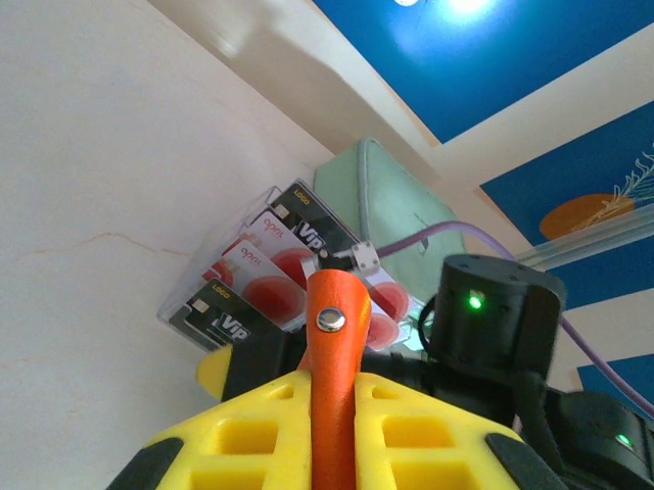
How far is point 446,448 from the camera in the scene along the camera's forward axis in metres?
0.060

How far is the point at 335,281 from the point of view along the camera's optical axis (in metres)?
0.098

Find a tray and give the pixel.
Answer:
[209, 255]

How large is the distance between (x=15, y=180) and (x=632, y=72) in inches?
27.39

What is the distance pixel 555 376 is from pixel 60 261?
2.658 feet

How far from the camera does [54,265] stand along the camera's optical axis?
0.274m

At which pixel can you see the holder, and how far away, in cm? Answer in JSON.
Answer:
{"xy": [335, 327], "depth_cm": 9.0}

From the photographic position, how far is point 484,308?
0.216 meters

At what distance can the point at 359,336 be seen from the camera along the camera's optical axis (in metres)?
0.094

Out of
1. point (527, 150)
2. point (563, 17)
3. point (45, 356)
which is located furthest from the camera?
point (527, 150)

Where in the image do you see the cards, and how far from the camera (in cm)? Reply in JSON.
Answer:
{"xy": [271, 281], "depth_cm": 32.9}

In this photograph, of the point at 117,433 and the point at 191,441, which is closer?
the point at 191,441

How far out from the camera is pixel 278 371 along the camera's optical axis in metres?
0.243

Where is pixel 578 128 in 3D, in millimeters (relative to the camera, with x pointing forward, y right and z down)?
(602, 380, -176)

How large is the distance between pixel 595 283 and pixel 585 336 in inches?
4.24

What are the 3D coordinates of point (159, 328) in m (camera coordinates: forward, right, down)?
(0.313, -0.131, 0.066)

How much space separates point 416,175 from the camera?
689 millimetres

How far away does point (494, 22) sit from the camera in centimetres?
48.2

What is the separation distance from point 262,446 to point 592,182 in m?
0.793

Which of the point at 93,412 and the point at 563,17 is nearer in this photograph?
the point at 93,412
